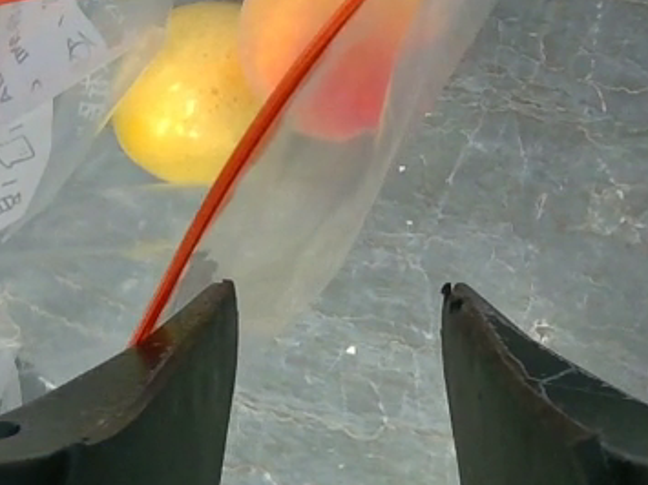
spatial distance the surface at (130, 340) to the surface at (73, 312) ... 3.8 cm
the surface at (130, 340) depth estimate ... 40.0 cm
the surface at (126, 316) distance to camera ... 39.7 cm
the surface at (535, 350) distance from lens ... 10.5 cm
